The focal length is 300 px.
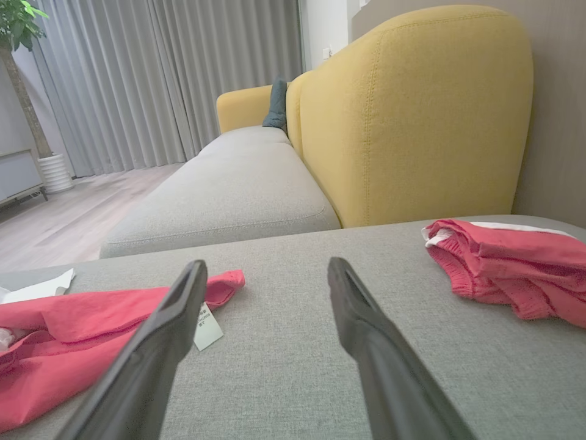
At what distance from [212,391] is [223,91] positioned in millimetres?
3861

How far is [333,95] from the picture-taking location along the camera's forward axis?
0.723m

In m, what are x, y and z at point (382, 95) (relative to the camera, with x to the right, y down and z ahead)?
(0.147, -0.205, 0.529)

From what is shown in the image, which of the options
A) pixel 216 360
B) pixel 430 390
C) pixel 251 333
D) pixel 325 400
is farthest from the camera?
pixel 251 333

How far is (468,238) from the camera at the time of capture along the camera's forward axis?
0.261 meters

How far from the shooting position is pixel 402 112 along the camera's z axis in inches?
20.92

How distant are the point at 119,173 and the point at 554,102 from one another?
4119mm

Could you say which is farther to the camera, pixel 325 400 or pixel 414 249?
pixel 414 249

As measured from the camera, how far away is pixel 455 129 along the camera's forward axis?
0.541 metres

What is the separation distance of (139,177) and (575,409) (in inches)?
144.08

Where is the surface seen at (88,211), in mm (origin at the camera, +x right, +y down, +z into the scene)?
(-1580, -74, 2178)

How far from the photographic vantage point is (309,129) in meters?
1.237

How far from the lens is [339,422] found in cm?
18.3

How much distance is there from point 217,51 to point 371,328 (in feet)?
13.069

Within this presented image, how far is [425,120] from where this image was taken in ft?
1.753

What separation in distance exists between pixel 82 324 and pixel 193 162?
3.860ft

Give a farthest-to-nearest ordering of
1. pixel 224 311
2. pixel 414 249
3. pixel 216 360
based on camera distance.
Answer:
pixel 414 249
pixel 224 311
pixel 216 360

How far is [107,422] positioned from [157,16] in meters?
4.138

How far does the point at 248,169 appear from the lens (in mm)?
996

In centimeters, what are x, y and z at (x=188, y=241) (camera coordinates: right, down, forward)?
(-22.6, 4.6, 63.0)

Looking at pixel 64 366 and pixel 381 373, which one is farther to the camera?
pixel 64 366

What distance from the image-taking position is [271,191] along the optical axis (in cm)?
75.5

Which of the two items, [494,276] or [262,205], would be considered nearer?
[494,276]
